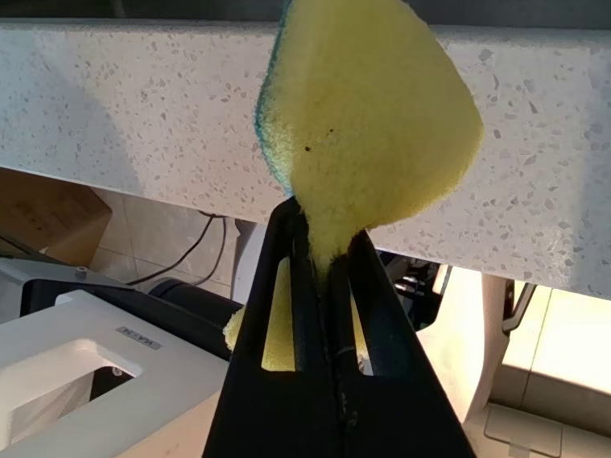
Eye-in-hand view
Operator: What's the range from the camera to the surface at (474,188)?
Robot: approx. 22.3 centimetres
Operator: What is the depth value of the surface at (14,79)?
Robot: approx. 32.1 centimetres
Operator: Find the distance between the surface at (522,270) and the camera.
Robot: approx. 22.9 centimetres
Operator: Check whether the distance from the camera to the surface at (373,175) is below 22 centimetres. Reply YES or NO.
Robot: YES
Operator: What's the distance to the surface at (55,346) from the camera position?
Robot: approx. 35.3 centimetres
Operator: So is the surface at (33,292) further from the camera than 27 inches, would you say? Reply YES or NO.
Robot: NO
